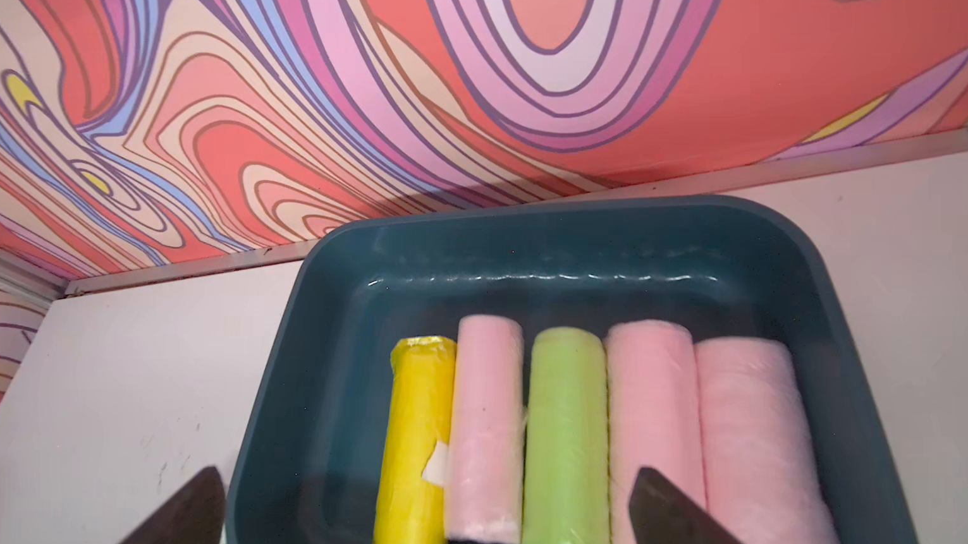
**Please say distance from gripper finger tip until the shorter yellow plastic roll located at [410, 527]. Measure in cm. A rough figure will do.**
It's 21 cm.

**How big is the gap between the gripper tips and the dark teal storage box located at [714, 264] (cm)? A rough figure will do.**
29 cm away.

